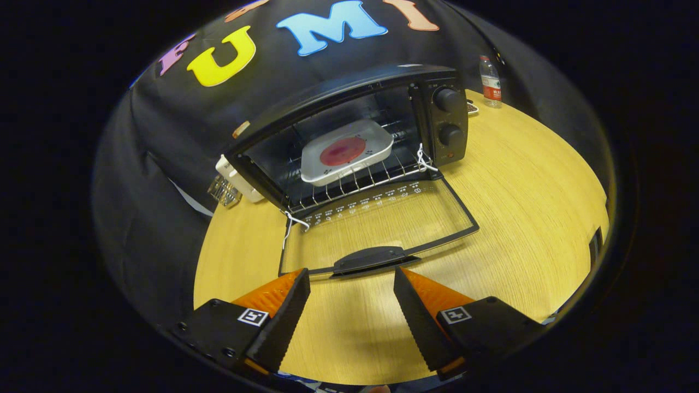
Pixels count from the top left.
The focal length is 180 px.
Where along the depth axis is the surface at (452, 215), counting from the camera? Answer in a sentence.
The range from the camera to the surface at (452, 215) is 22.0 cm.
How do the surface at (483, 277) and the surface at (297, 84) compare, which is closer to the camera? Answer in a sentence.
Checking the surface at (483, 277) against the surface at (297, 84), the one with less depth is the surface at (483, 277).
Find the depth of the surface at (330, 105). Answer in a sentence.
From where the picture was taken, the surface at (330, 105) is about 16.4 cm away.
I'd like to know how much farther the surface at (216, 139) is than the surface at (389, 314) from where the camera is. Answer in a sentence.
How much farther the surface at (216, 139) is than the surface at (389, 314) from the camera: 37.4 cm.
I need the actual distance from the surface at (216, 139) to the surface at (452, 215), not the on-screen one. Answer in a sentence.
Measured in 3D, the distance from the surface at (216, 139) to the surface at (452, 215) is 85.9 cm.
